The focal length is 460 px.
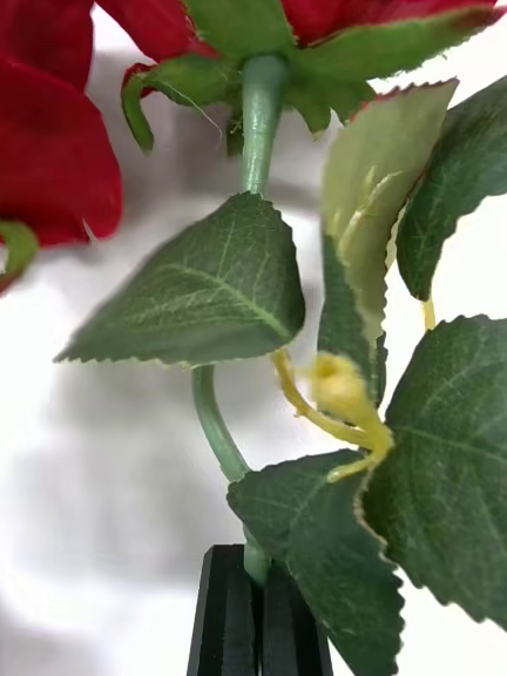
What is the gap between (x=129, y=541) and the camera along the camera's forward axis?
121 mm

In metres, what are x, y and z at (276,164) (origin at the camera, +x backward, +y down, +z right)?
(-0.119, -0.045, 0.006)

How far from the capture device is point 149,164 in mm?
122

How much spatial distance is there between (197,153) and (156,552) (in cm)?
10.5

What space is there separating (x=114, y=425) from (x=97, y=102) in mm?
87

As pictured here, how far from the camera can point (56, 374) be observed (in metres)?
0.12

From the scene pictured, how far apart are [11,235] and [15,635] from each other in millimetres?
106

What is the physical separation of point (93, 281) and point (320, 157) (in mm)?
68

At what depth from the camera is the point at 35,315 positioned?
0.12m

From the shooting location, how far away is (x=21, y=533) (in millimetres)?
123

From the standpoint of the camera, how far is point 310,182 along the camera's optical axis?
119 millimetres

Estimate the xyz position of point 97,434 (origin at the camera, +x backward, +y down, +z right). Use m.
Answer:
(-0.122, 0.026, -0.041)

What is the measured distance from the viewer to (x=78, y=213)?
10.9 cm

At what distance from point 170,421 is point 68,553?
4.5 centimetres

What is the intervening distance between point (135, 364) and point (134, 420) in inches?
0.58

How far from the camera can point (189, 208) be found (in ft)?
0.40

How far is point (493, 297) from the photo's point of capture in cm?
11.4

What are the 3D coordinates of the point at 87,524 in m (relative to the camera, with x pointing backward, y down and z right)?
(-0.122, 0.049, -0.044)
